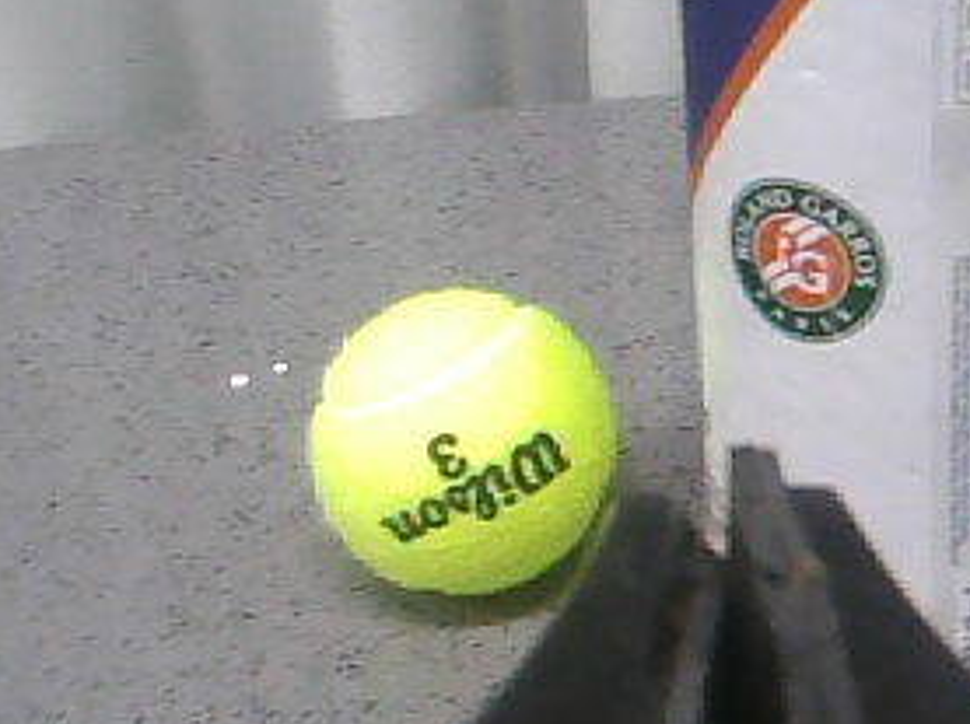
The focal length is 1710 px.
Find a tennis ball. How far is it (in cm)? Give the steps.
Location: (460, 428)
Endpoints: (415, 585), (510, 300)
Apparent size = √((510 - 415)² + (585 - 300)²) = 300 px
Actual size ≈ 6.4 cm
Distance = focal length × actual size / apparent size = 1710 × 6.4 / 300 = 36.5 cm
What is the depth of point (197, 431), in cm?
45.5
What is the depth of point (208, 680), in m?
0.369
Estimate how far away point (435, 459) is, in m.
0.356
